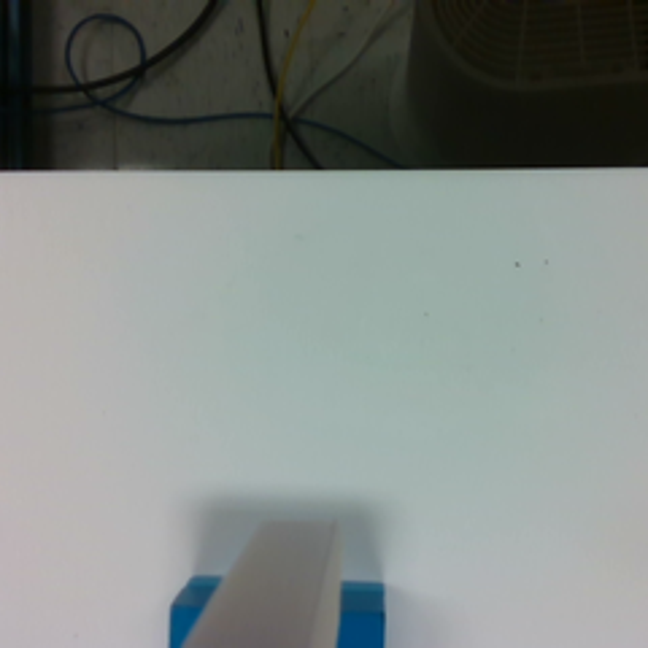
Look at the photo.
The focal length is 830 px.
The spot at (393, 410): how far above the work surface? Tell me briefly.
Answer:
It's 0.0 inches up.
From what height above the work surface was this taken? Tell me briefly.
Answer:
It's 11.6 inches up.
